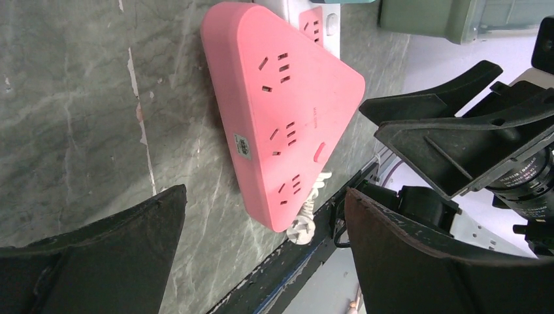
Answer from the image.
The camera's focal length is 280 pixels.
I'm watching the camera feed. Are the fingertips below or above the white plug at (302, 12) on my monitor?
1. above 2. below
2
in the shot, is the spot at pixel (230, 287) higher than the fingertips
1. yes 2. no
2
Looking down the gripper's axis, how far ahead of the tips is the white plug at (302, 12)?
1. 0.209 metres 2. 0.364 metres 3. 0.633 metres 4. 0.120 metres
4
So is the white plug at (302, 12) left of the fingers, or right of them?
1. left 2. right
2
